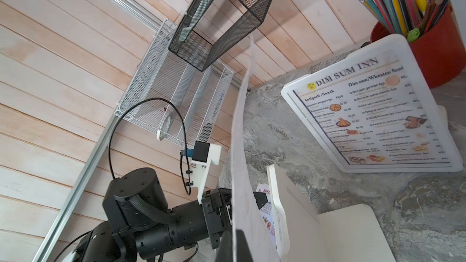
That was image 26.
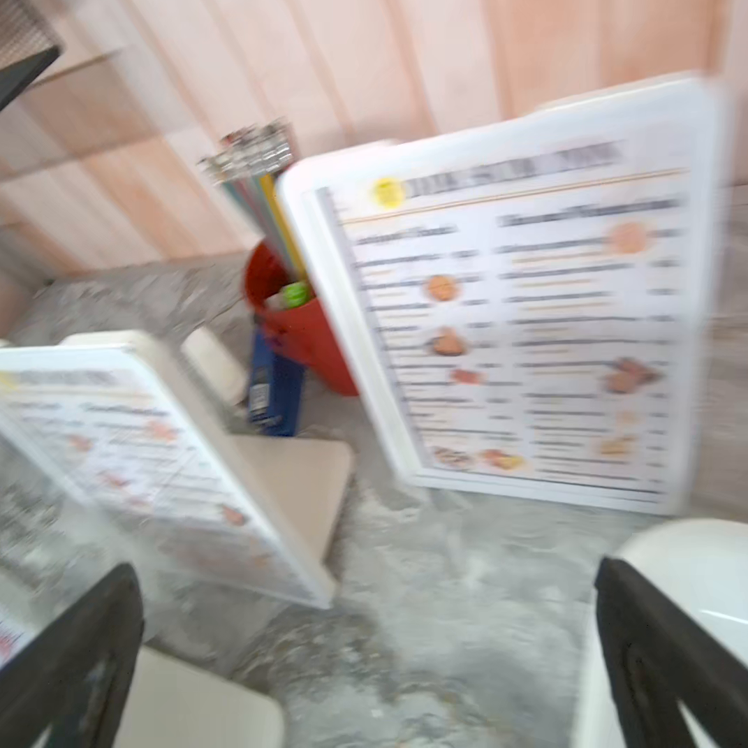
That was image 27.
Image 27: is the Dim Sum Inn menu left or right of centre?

right

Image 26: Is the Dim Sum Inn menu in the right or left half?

right

